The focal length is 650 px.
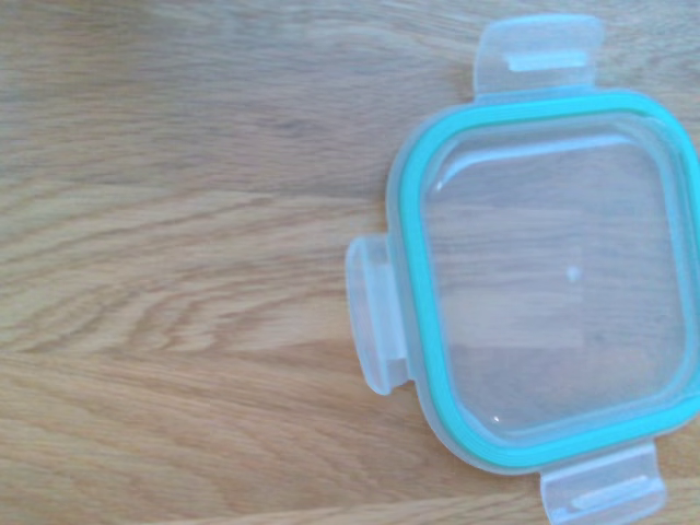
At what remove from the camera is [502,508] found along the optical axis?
233 mm

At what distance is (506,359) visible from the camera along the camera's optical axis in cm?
23.4

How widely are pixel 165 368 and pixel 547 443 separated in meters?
0.131

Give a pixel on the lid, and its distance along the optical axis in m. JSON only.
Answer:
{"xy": [547, 284], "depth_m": 0.241}

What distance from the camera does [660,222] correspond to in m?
0.257

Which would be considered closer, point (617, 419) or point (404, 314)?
point (404, 314)

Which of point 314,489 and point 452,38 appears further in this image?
point 452,38

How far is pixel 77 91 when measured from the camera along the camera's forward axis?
0.644ft

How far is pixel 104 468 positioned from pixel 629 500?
182 millimetres

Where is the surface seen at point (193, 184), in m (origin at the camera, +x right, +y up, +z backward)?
(-0.052, 0.026, -0.205)

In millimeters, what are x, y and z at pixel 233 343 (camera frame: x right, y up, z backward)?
(-40, -24, -207)

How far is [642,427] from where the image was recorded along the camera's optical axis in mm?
240

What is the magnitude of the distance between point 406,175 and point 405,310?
0.045 metres

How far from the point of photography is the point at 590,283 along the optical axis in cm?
24.6

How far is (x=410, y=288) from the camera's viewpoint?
216mm

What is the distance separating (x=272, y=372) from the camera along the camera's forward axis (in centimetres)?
21.0

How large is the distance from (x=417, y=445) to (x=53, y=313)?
4.83 inches

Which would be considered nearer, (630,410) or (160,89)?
(160,89)
